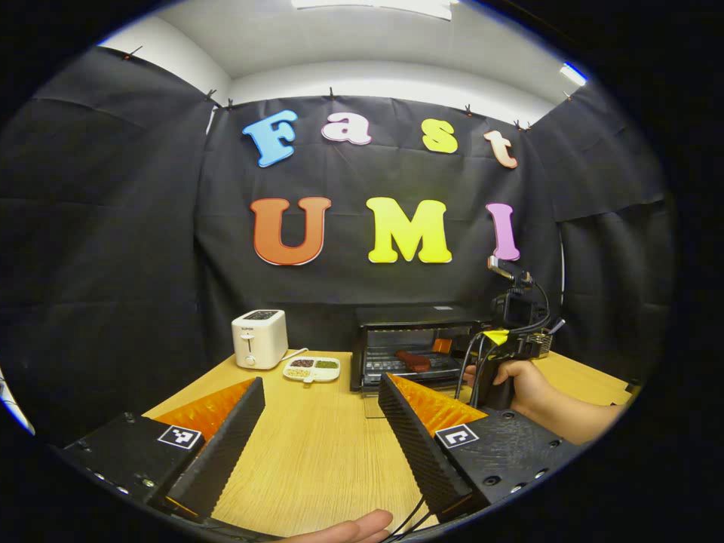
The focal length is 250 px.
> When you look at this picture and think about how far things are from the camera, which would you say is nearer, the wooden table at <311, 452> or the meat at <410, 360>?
It's the wooden table.
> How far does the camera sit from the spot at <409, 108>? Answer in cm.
The spot at <409, 108> sits about 97 centimetres away.
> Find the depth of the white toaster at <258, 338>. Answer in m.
That's 0.57 metres.
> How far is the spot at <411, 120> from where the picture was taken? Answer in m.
Depth: 0.97 metres.
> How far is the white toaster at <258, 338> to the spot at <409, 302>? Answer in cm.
Close to 57 centimetres.
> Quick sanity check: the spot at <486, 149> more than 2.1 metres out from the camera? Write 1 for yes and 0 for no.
0
